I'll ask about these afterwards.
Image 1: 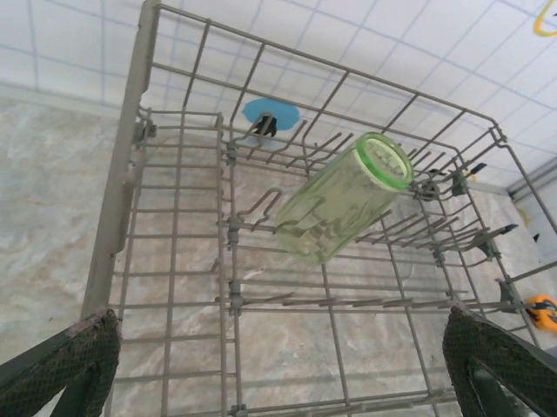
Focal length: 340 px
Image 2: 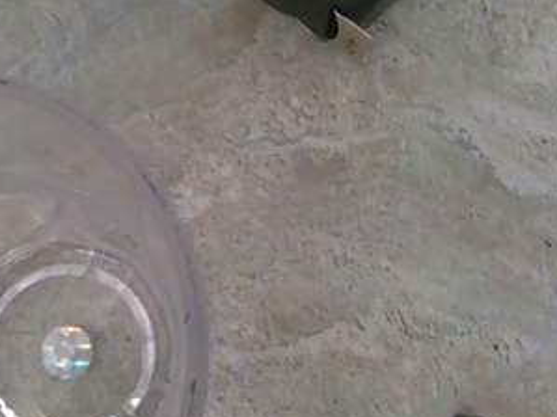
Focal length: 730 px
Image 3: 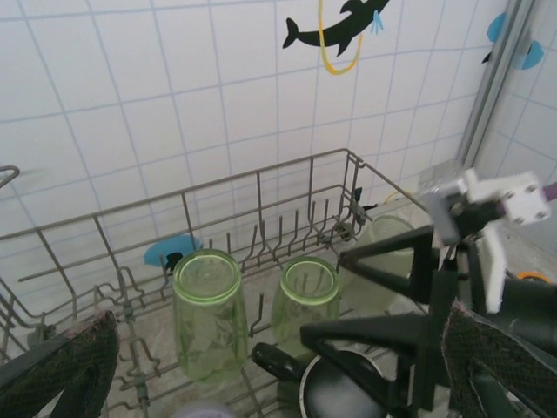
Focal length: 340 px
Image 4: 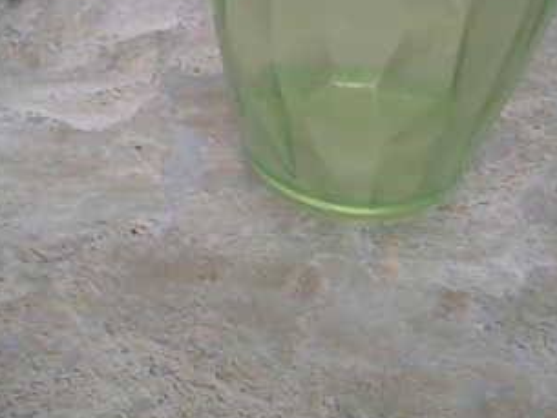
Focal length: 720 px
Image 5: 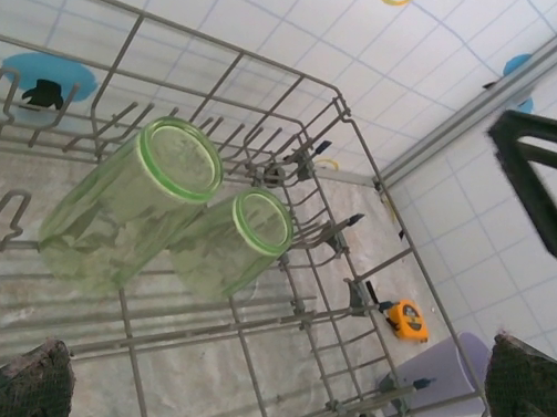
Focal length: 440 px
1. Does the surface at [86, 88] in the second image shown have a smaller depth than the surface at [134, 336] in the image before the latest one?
no
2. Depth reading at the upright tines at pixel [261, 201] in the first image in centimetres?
44.4
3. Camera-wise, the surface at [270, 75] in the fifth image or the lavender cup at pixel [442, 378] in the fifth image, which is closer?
lavender cup at pixel [442, 378] in the fifth image
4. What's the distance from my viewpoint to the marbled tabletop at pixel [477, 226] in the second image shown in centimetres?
19.5
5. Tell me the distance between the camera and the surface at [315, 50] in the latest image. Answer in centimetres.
53.6
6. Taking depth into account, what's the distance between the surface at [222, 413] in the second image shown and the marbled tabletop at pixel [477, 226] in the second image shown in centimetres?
8.1
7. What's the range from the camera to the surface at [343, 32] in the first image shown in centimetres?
42.1
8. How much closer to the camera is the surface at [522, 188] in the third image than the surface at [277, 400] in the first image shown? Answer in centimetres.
17.6
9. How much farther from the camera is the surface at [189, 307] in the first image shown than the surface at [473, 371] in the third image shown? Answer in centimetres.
26.4
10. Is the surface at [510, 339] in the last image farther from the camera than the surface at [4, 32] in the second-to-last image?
no
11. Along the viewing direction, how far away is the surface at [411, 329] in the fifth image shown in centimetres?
61.9
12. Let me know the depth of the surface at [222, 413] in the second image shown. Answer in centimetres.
18.3
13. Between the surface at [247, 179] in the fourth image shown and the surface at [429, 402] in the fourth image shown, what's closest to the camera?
surface at [429, 402] in the fourth image shown
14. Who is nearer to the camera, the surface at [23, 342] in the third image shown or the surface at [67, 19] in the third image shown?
surface at [67, 19] in the third image shown
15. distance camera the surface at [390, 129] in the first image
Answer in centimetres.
55.9
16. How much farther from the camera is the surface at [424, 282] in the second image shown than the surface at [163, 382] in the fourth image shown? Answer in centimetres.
4.1
